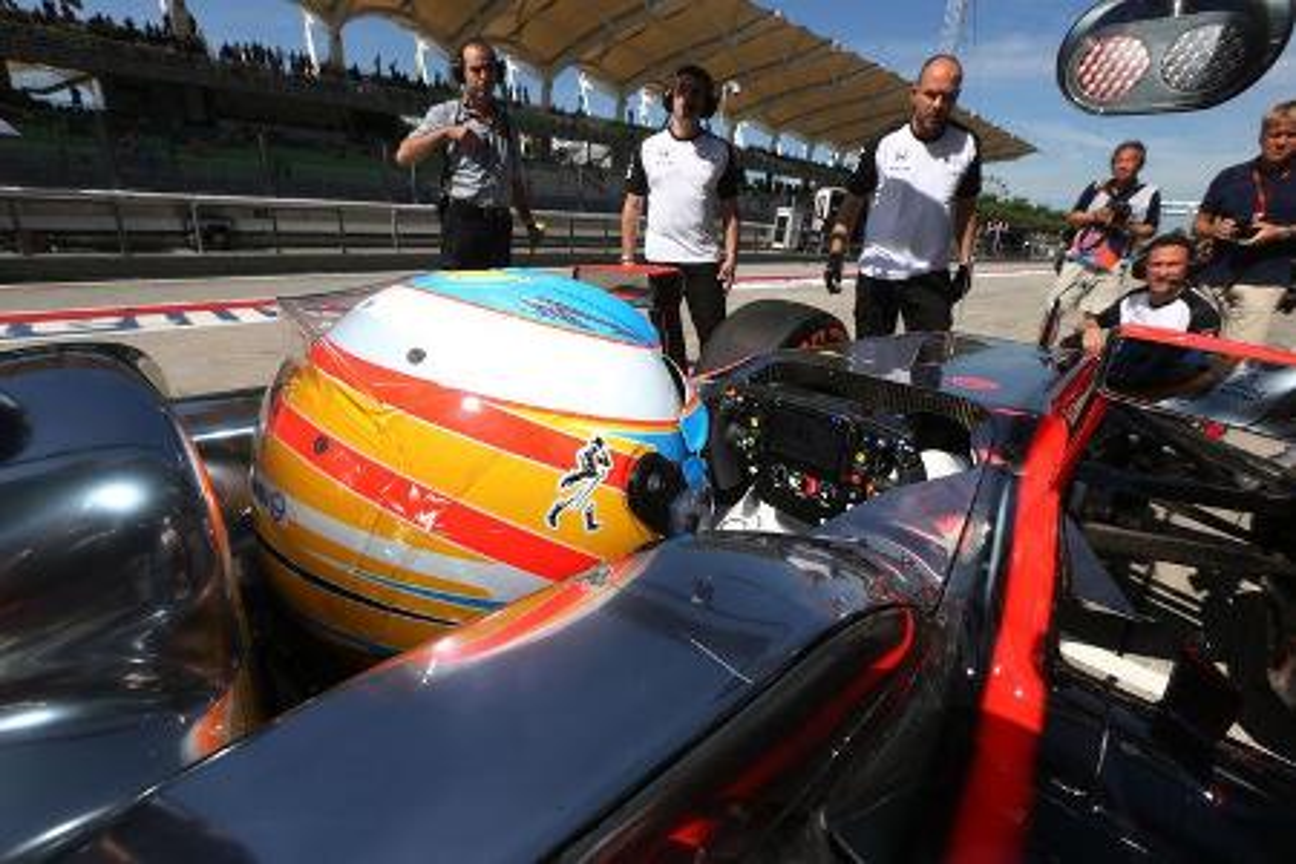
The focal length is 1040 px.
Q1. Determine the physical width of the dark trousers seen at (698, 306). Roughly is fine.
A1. Around 0.4 m

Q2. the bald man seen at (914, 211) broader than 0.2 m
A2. Yes

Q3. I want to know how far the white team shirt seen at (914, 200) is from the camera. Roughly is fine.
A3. Around 3.8 m

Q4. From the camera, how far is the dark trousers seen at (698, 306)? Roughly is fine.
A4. Around 4.2 m

